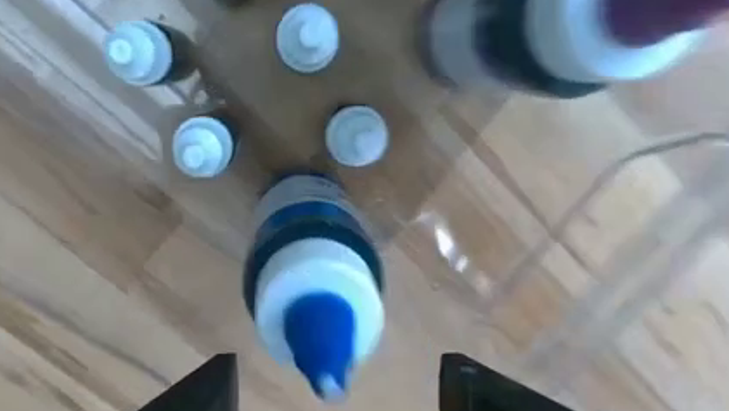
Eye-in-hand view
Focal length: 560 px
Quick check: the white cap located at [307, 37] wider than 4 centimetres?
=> no
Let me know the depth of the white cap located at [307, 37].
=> 15.0 centimetres from the camera.
